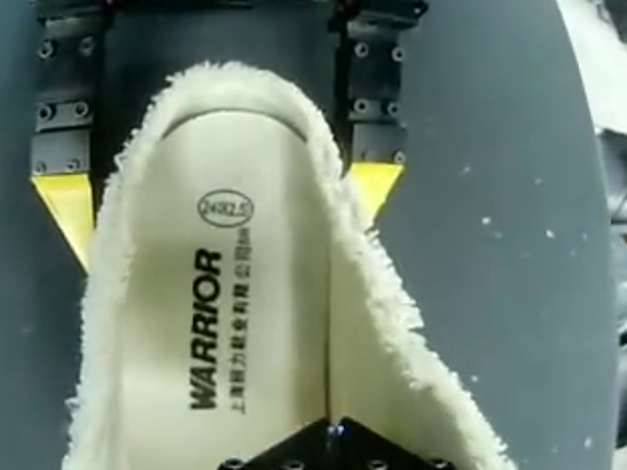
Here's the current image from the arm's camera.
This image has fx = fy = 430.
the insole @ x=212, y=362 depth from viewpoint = 0.126 m
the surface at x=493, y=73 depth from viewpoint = 0.216 m
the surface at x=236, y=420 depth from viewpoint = 0.126 m
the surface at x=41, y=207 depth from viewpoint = 0.140 m
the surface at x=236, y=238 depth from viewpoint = 0.130 m
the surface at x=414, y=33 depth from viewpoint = 0.204 m
